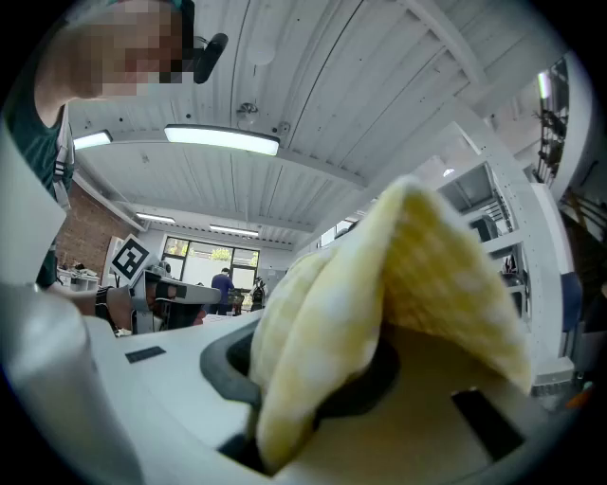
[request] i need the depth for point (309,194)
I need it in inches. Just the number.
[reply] 103.2
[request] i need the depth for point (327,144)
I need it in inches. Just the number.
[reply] 62.2
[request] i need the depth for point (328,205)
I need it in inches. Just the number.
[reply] 113.9
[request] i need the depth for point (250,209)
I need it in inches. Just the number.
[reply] 124.6
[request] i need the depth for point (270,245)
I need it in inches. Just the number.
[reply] 195.6
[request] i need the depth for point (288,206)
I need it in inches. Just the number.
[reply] 119.7
